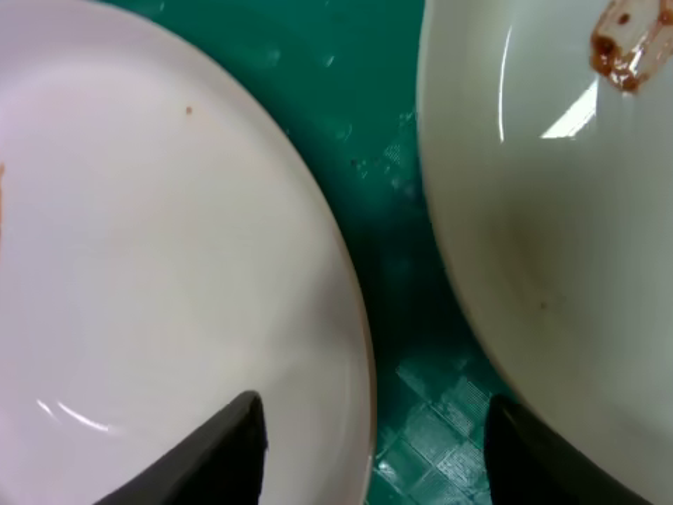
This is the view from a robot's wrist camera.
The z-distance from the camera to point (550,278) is 10.3 centimetres.
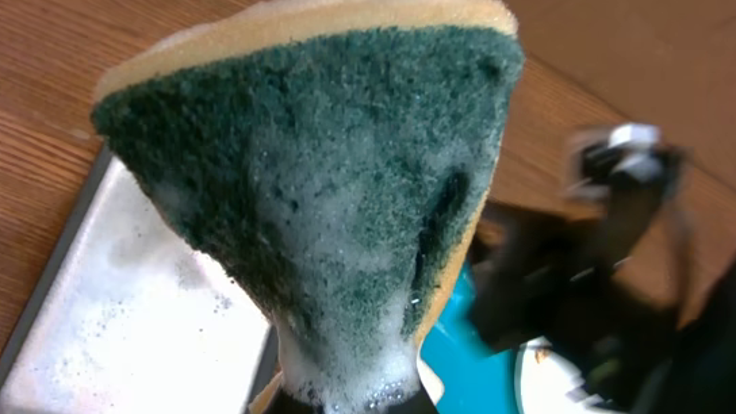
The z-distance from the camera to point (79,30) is 37.0 centimetres.
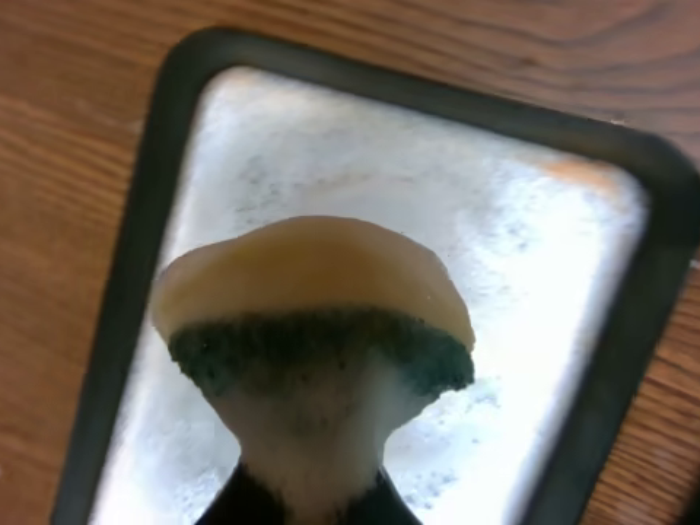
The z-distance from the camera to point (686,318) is 18.8 centimetres.
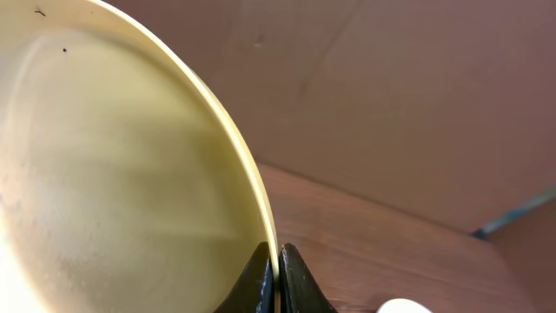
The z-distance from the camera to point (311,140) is 54.5 centimetres.
